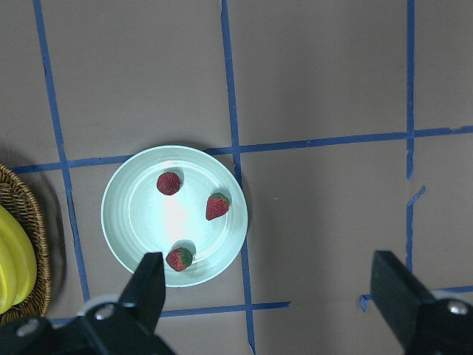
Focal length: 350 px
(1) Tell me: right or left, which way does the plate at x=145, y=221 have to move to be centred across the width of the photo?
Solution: right
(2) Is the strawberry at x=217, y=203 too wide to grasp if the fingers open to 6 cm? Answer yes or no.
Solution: no
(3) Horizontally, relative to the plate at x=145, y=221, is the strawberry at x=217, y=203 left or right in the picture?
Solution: right
